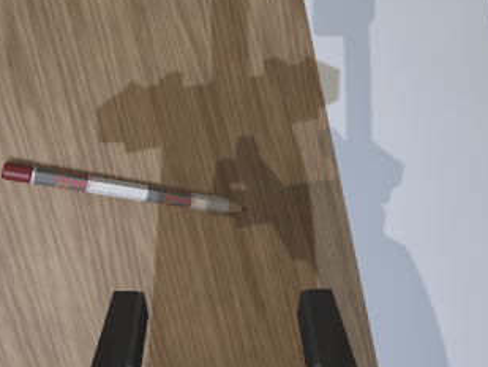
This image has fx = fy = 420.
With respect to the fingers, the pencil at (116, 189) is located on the left.
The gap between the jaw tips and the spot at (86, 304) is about 16.7 centimetres.
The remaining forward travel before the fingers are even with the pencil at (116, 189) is 11.6 centimetres.
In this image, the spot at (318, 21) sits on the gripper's right.
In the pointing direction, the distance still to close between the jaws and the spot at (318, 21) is 22.6 centimetres.
